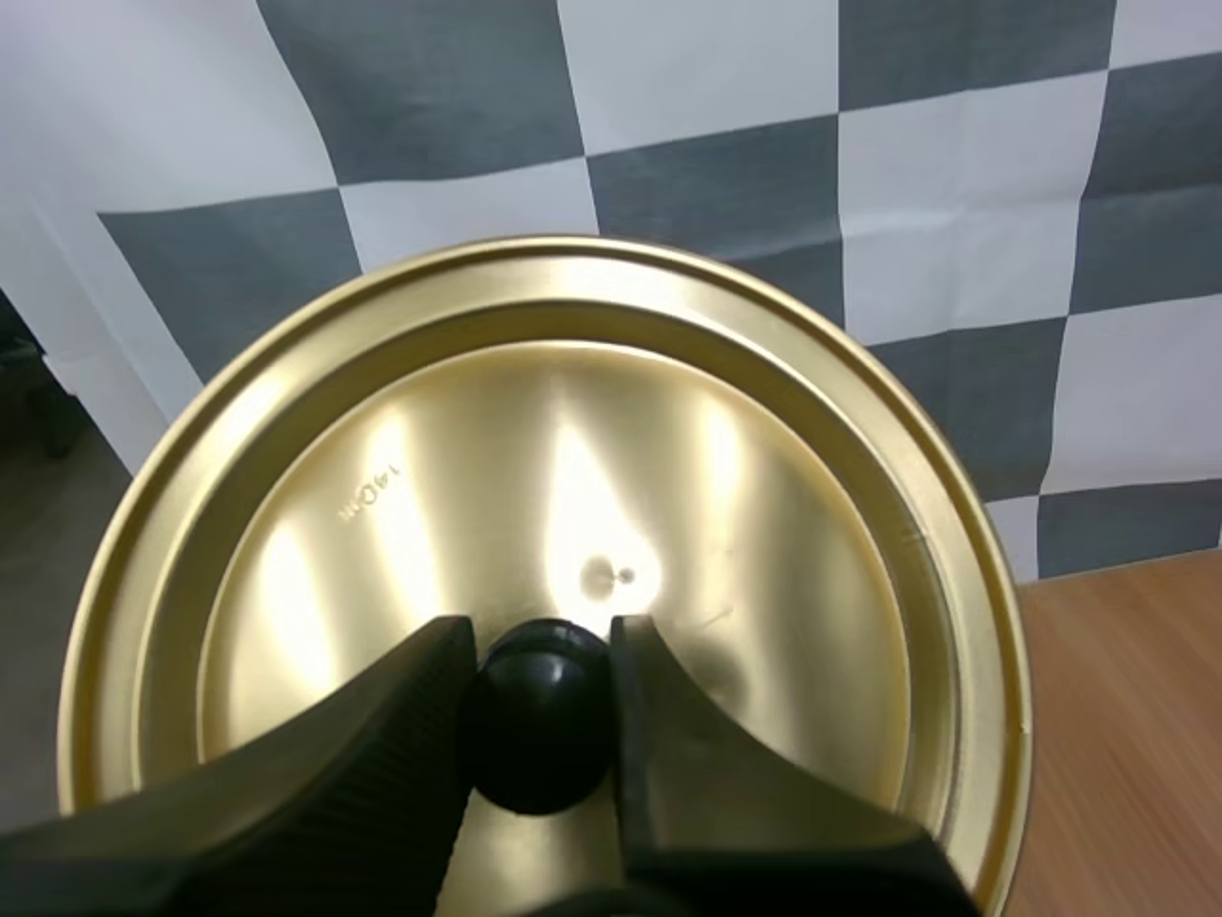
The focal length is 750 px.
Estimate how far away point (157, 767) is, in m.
0.14
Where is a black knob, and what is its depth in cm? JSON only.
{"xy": [537, 717], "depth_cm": 11.6}
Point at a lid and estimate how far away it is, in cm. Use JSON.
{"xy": [510, 430], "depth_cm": 15.6}
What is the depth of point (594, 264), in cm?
15.6
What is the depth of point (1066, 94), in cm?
44.0
